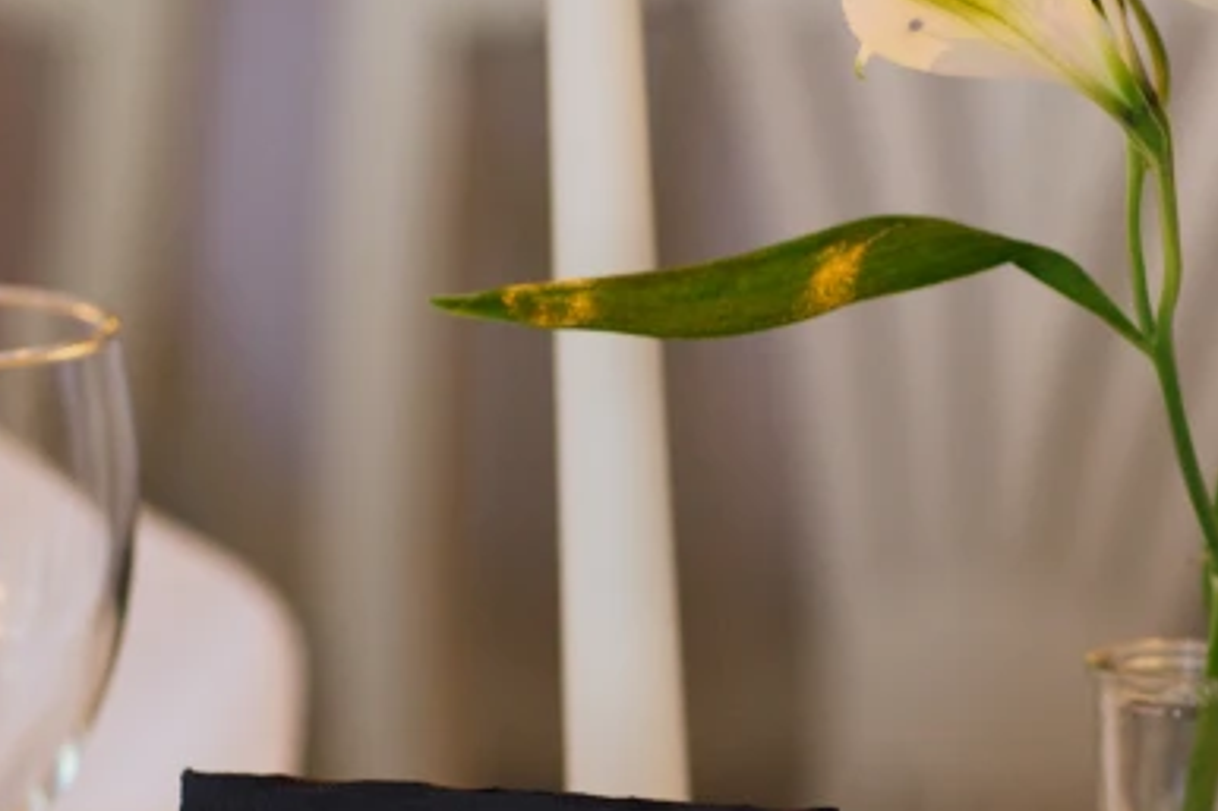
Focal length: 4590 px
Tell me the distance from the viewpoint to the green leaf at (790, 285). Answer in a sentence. The green leaf at (790, 285) sits about 705 mm away.
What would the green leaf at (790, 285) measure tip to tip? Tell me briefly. 98 mm or so.
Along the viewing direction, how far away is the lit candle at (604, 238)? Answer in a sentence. It's about 735 mm away.
